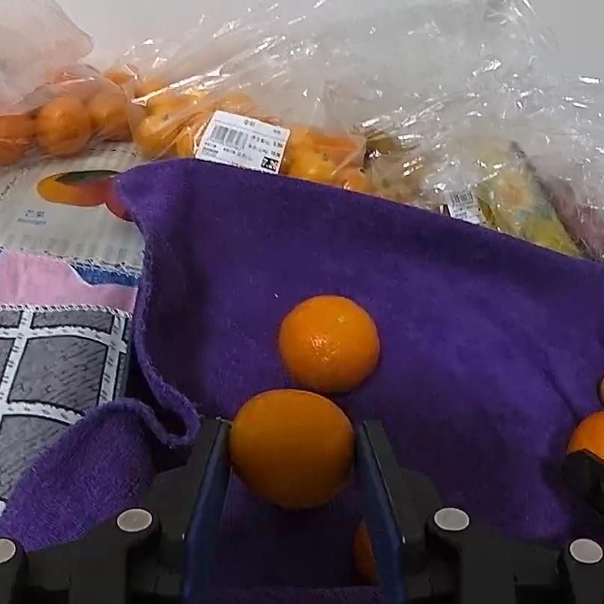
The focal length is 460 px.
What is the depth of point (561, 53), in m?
0.322
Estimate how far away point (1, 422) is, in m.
0.137
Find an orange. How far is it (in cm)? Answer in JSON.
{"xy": [288, 439], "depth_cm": 10.8}
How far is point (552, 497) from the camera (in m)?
0.183
